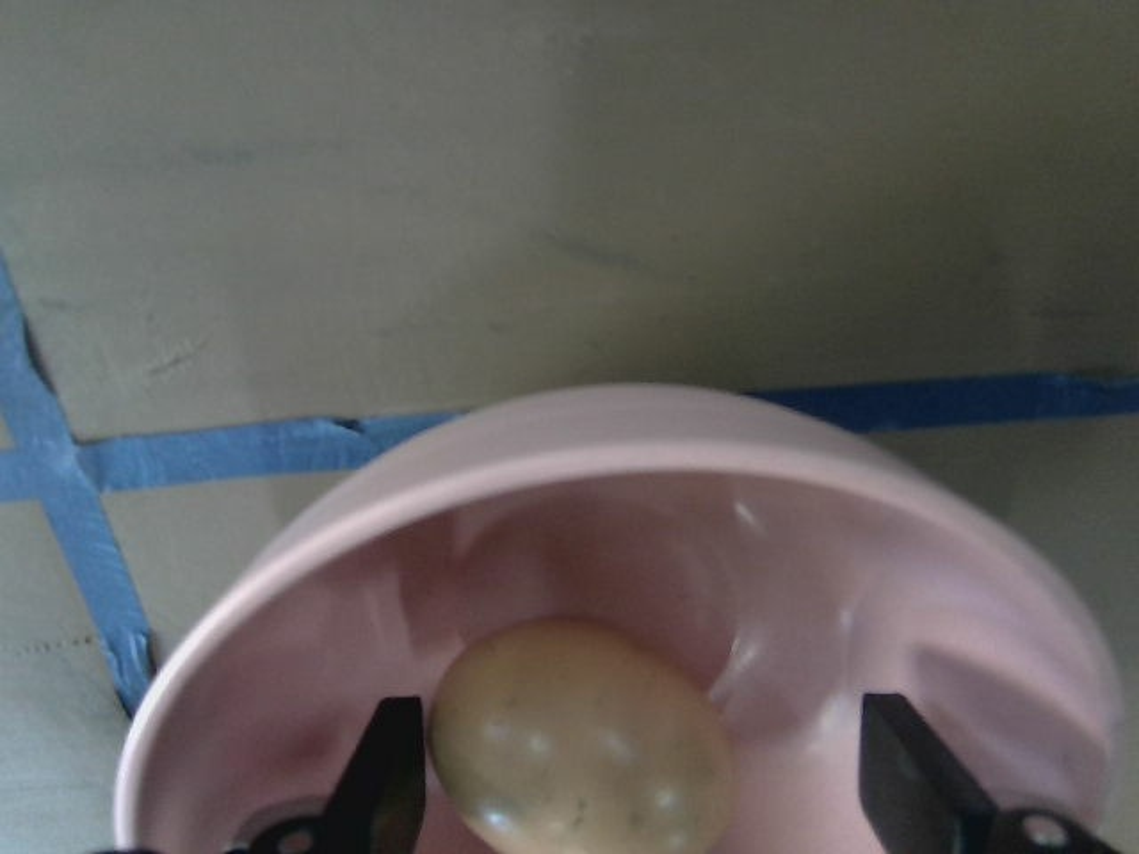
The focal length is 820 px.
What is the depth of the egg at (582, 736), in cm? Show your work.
Actual size ~ 4.9 cm
Opposite edges: (429, 736), (727, 736)
Apparent size = 727 - 429 = 298 px
Distance from the camera = focal length * actual size / apparent size = 820 * 4.9 / 298 = 13.5 cm
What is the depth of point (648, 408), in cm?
10.6
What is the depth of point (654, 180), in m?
0.12
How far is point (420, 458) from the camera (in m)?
0.10
